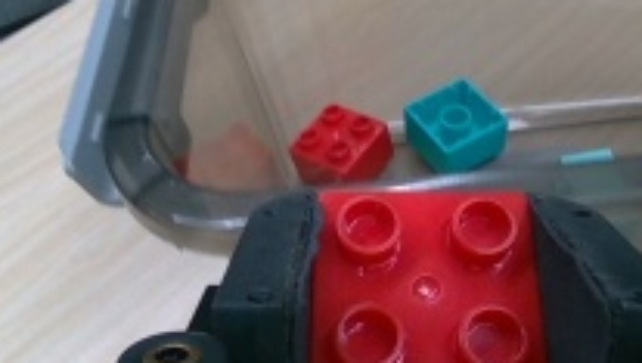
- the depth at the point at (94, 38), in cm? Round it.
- Approximately 21 centimeters.
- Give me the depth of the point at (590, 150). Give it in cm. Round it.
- Its depth is about 29 centimeters.
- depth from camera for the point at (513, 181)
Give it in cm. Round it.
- 12 centimeters from the camera.
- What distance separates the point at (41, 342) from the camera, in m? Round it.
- 0.28 meters or so.
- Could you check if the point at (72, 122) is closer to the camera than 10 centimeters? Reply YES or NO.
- NO
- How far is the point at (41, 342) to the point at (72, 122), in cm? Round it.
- I'd say 13 centimeters.
